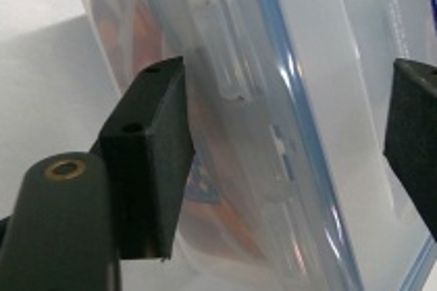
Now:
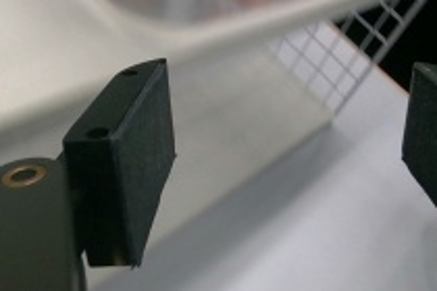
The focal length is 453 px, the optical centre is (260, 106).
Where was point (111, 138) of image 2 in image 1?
on the gripper
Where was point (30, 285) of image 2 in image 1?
on the gripper
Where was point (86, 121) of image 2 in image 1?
on the gripper
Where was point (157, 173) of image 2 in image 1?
on the gripper
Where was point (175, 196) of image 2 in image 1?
out of view
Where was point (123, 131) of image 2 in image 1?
on the gripper
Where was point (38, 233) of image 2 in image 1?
on the gripper
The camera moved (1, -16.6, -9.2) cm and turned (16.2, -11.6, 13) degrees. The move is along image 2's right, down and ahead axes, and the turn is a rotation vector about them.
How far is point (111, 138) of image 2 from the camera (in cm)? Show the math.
In image 1: it moves with the camera, so can't triangulate
Depth ≈ 7.5 cm
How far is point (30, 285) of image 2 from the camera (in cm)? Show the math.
In image 1: it moves with the camera, so can't triangulate
Depth ≈ 5.2 cm
